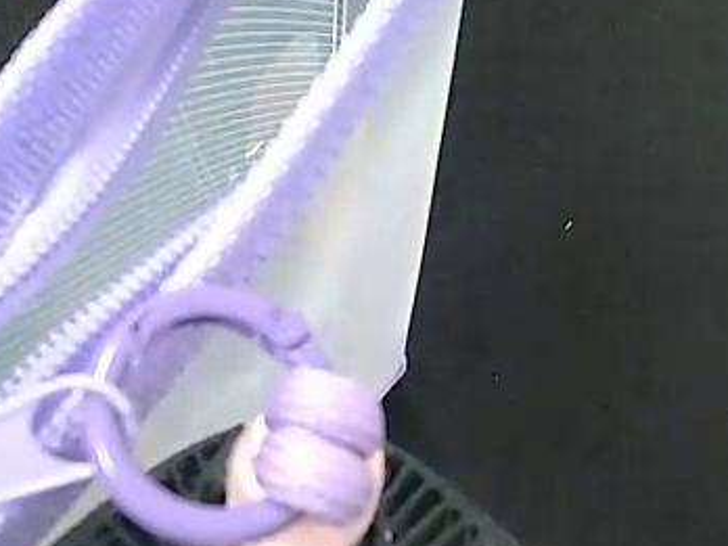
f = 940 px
Which object has the greater depth, the spot at pixel (x=666, y=256) or the spot at pixel (x=26, y=457)? Answer in a sentence. Answer: That would be the spot at pixel (x=666, y=256).
If I'm looking through this camera, how far away is the spot at pixel (x=641, y=431) (mm)? Tell me briefly. Answer: Roughly 333 millimetres.
Say the depth of the spot at pixel (x=714, y=201). I need it in mm. Tell me briefly. Answer: 364 millimetres from the camera.
Distance of the spot at pixel (x=605, y=478) from the lens (mm)? Answer in a sentence. Answer: The spot at pixel (x=605, y=478) sits about 326 millimetres away.
What depth does the camera see the spot at pixel (x=415, y=308) at (mm)? Answer in a sentence. Answer: The spot at pixel (x=415, y=308) sits about 330 millimetres away.
Give me the range from the camera to the spot at pixel (x=649, y=392). I need it in mm. Tell me briefly. Answer: About 338 millimetres from the camera.
